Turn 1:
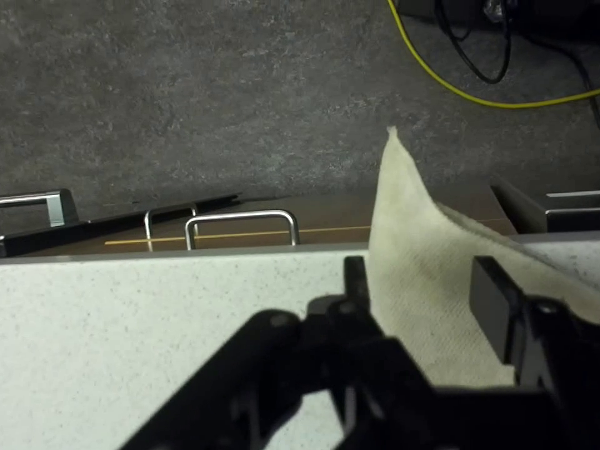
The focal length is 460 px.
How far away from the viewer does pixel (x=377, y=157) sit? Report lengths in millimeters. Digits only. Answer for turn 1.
1156
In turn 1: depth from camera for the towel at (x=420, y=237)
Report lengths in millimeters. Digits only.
223
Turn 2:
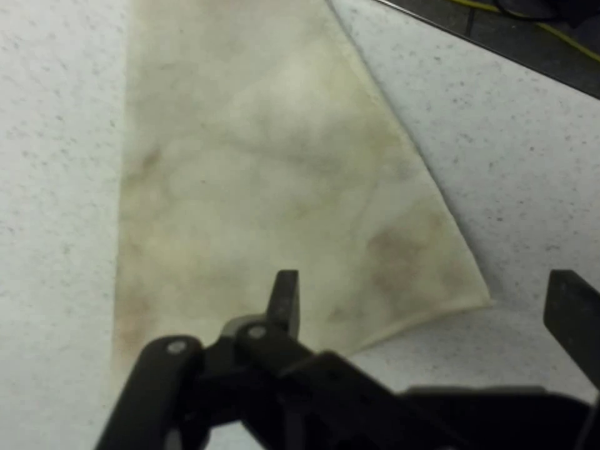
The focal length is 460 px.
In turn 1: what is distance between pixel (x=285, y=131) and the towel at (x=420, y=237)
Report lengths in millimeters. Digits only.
1065
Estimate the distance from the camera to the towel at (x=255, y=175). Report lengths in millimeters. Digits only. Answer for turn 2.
233
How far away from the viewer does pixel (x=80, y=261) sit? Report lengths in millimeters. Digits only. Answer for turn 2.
269
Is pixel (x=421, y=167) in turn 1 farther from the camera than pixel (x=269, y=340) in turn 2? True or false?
true
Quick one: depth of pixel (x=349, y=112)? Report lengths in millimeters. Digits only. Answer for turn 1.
1170
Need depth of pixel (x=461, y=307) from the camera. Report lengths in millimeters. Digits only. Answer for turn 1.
227
